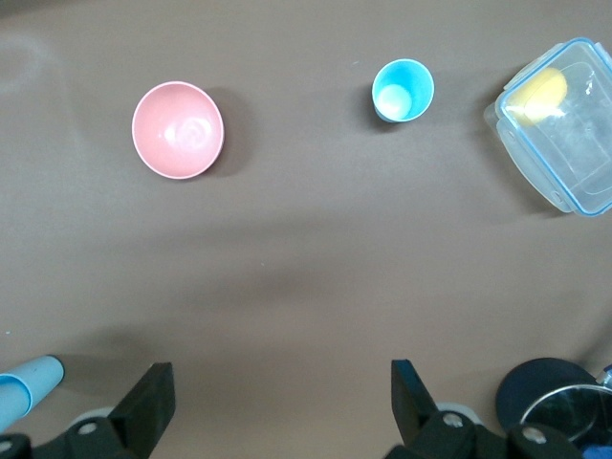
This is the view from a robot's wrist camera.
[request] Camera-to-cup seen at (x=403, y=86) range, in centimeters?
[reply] Close to 52.8 cm.
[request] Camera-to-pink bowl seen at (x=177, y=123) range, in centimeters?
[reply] Close to 56.2 cm.
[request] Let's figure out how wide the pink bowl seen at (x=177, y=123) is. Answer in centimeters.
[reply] Around 13.3 cm, I'd say.
